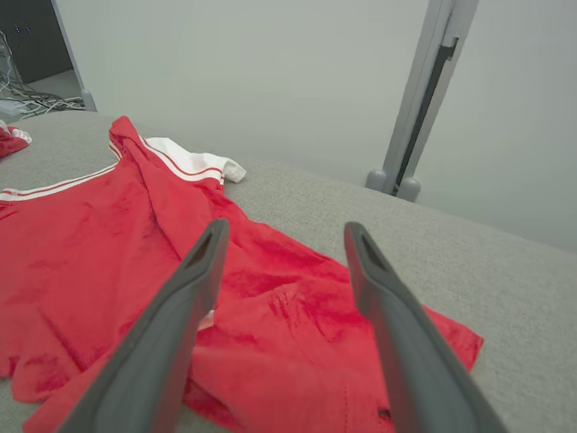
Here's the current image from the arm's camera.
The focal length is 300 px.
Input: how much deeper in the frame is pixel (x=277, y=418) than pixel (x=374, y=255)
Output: 27 millimetres
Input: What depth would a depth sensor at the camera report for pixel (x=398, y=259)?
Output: 261 millimetres
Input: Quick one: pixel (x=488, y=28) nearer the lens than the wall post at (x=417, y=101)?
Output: yes
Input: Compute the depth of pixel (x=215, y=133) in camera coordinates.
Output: 782 millimetres
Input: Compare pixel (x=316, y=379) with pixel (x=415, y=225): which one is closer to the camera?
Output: pixel (x=316, y=379)
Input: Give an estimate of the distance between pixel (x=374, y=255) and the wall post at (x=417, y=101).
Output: 524 millimetres
